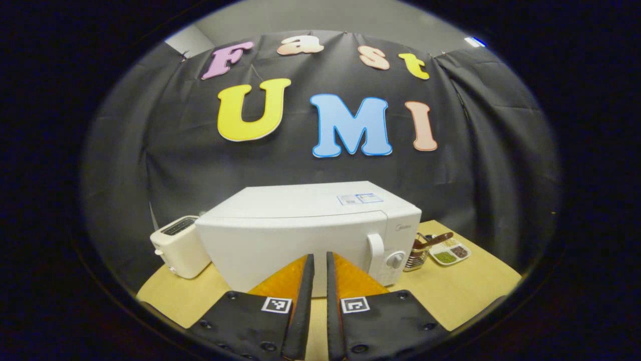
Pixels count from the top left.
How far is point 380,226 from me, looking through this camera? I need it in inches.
Estimated at 10.1 in.
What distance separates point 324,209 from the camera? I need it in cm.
Somewhere near 29.8 cm.
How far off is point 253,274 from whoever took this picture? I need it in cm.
It's about 26.0 cm away.
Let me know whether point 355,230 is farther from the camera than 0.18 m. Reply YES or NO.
YES
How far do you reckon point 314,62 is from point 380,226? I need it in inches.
32.7 in or so.
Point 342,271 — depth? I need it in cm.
Looks like 11.1 cm.
